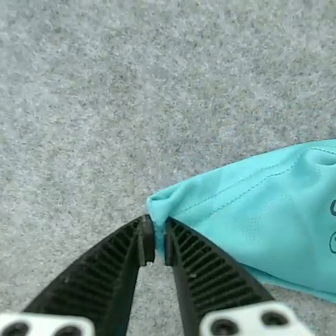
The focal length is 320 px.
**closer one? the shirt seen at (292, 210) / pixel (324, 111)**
the shirt seen at (292, 210)

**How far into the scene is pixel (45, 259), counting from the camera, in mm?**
about 201 mm

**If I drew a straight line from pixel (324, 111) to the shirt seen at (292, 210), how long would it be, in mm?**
about 63 mm

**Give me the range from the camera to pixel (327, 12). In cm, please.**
about 16.4 cm

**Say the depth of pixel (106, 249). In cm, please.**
about 10.6 cm

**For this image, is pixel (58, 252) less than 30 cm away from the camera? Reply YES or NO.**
YES

